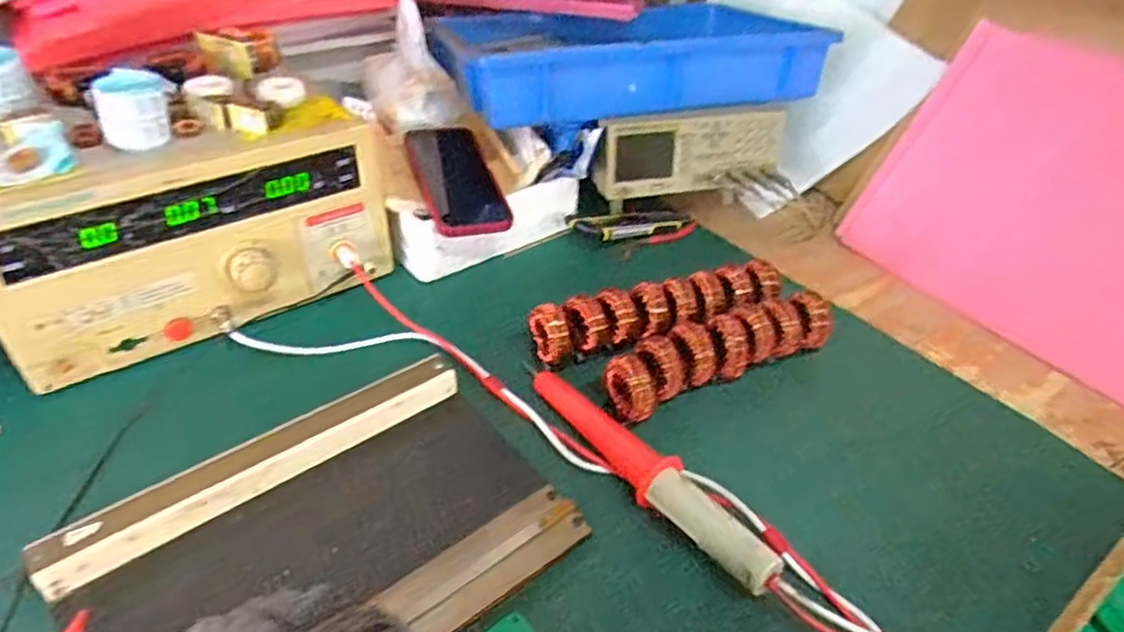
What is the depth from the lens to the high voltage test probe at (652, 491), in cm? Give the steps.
Edges: (537, 371), (765, 591)
True size across the line of sight ~ 24.1 cm
Size in the image = sqrt((765 - 537)**2 + (591 - 371)**2) = 317 px
Focal length ~ 680 px
Distance = focal length * true size / size in the image = 680 * 24.1 / 317 = 51.7 cm
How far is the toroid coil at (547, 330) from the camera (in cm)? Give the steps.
Edges: (541, 303), (558, 364)
True size across the line of sight ~ 5.6 cm
Size in the image = sqrt((558 - 541)**2 + (364 - 303)**2) = 63 px
Distance = focal length * true size / size in the image = 680 * 5.6 / 63 = 60.4 cm
